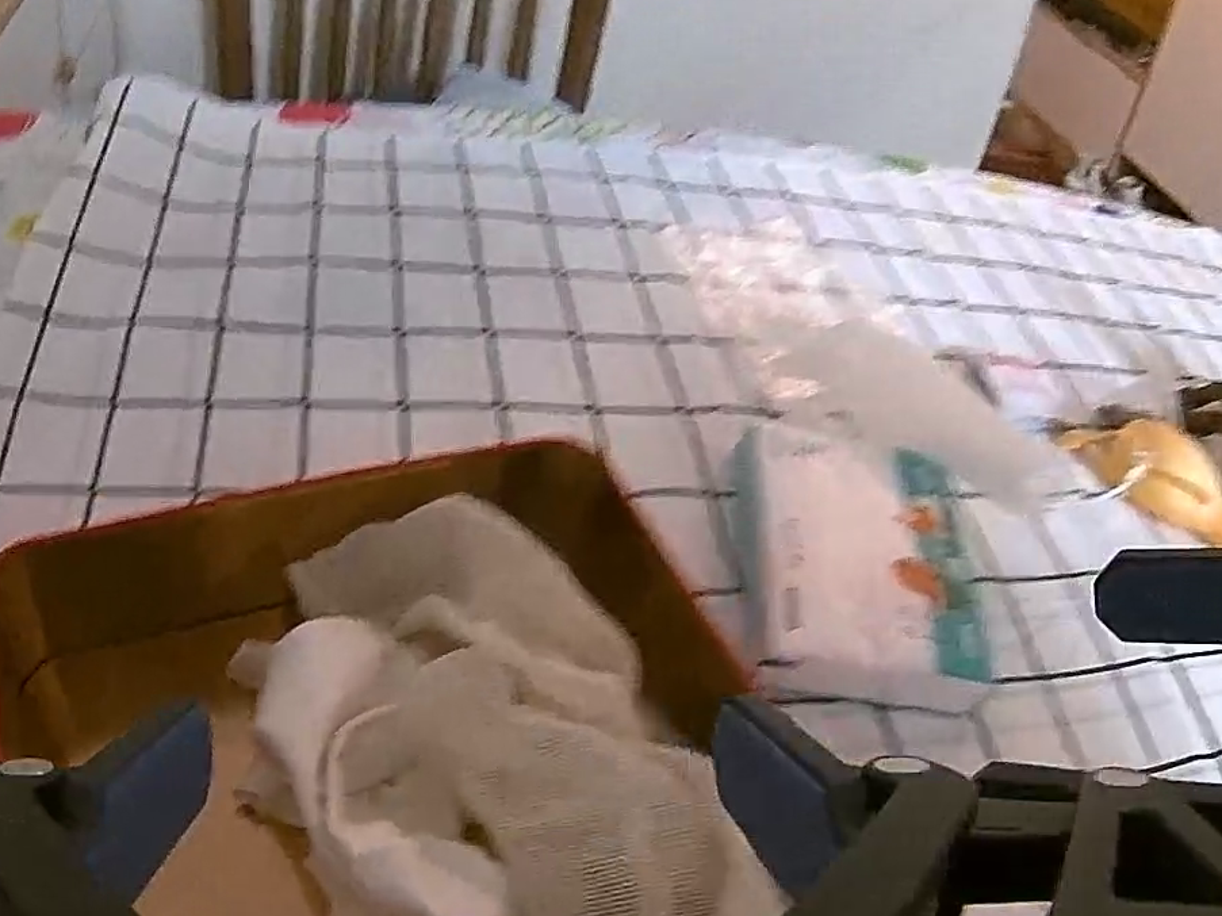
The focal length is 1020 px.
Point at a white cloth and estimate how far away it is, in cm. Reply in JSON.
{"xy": [501, 817], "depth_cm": 22.2}
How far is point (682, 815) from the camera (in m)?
0.217
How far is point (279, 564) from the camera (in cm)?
29.7
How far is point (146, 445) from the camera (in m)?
0.369
